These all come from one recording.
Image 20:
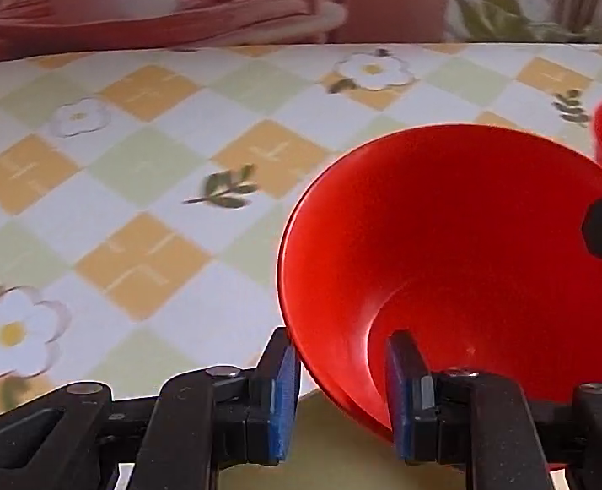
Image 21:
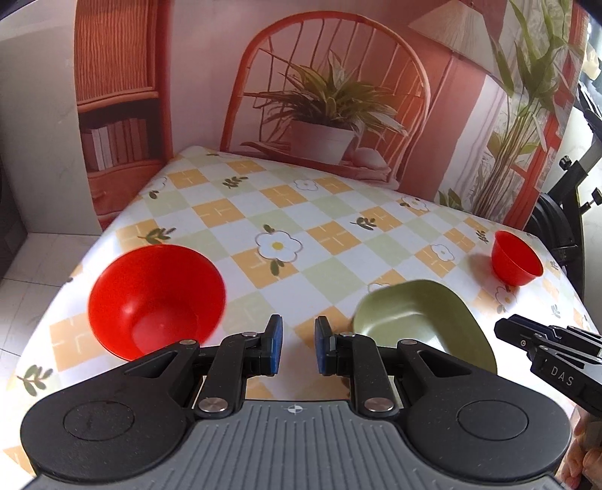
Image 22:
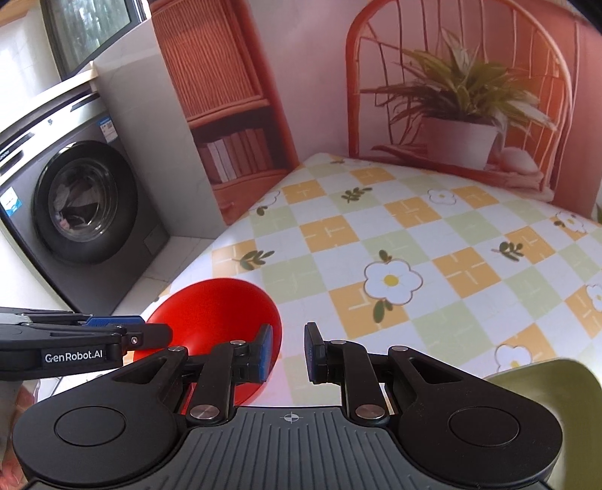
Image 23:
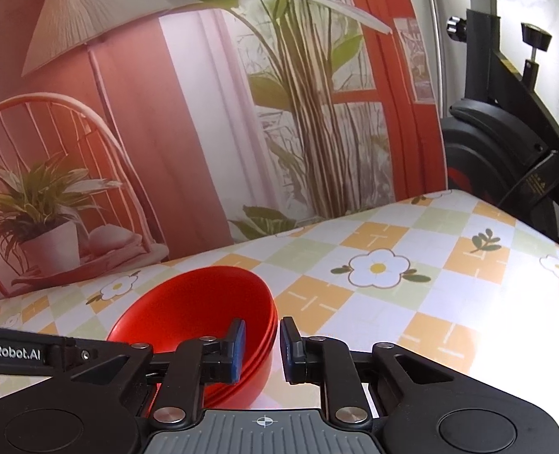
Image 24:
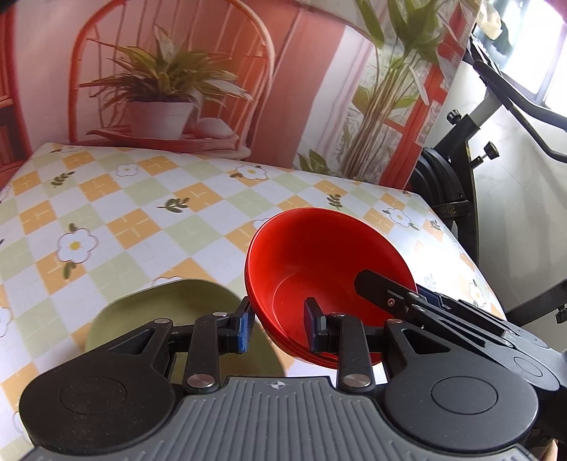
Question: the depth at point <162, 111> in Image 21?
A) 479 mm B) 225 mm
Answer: A) 479 mm

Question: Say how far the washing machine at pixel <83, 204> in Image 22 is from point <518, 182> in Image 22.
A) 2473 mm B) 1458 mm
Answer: B) 1458 mm

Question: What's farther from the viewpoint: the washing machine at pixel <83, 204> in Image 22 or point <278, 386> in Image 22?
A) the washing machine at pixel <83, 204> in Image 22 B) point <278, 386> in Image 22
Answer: A) the washing machine at pixel <83, 204> in Image 22

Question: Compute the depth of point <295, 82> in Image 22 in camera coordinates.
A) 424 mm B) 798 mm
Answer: A) 424 mm

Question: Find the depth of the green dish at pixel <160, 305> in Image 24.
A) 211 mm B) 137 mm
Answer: A) 211 mm

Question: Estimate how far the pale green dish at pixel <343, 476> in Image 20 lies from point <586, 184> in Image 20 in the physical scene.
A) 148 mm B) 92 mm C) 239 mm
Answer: A) 148 mm

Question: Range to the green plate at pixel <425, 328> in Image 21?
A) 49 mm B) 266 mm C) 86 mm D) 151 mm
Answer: B) 266 mm

